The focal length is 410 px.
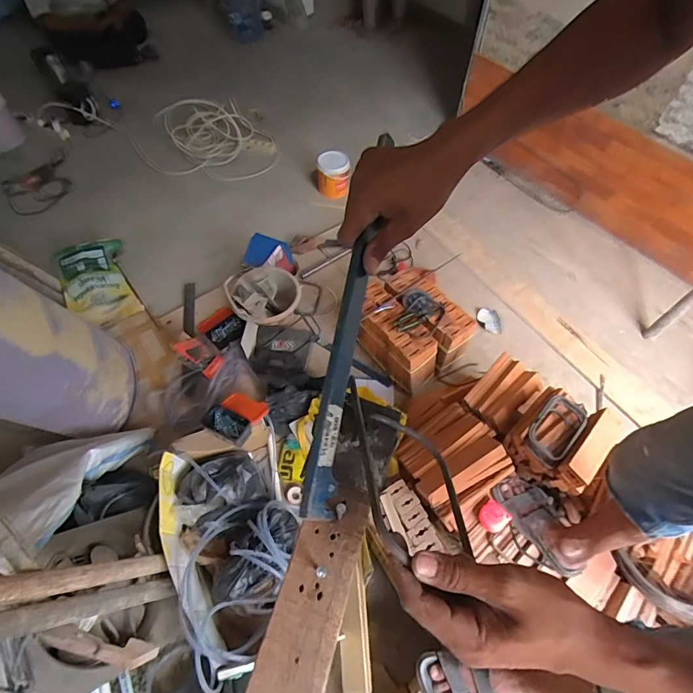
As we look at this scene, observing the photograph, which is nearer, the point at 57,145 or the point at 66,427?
the point at 66,427

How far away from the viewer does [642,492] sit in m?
0.690

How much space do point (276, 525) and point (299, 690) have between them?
760 mm

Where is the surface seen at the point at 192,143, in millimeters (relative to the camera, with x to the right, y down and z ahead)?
(-805, -1062, 2157)

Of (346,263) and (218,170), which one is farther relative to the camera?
(218,170)

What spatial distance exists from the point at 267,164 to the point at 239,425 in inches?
61.25

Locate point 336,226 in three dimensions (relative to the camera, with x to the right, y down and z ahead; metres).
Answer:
(-0.049, -0.576, 1.978)

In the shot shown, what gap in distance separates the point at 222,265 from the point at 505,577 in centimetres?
190.5

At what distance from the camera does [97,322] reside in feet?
5.316

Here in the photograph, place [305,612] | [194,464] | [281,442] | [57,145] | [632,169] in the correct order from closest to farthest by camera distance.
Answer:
[305,612]
[194,464]
[281,442]
[632,169]
[57,145]

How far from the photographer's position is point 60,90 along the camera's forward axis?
2.147 m

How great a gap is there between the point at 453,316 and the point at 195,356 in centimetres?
88.3

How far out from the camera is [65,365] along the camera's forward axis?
115.2cm

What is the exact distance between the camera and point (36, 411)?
3.660 feet

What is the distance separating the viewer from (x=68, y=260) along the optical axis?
1579mm

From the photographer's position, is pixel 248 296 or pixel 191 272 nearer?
pixel 248 296

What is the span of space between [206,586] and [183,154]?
201.3cm

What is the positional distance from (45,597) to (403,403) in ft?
3.581

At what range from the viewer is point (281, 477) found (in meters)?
1.323

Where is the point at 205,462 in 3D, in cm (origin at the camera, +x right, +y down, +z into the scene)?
(-40.8, 33.6, 119.7)

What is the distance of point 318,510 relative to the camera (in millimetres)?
333

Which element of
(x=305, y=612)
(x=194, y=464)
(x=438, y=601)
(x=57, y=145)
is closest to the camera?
(x=438, y=601)

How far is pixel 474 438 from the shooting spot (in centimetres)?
110.6
